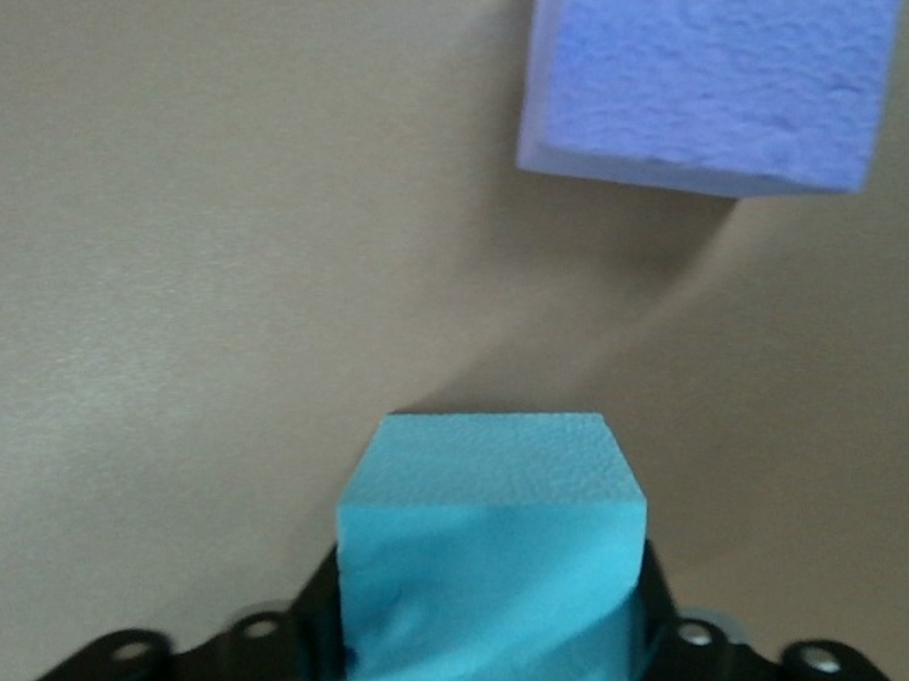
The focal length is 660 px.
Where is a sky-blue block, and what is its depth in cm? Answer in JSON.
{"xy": [491, 528], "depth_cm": 12.3}
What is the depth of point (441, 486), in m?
0.130
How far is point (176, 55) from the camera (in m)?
0.155
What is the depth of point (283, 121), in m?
0.159
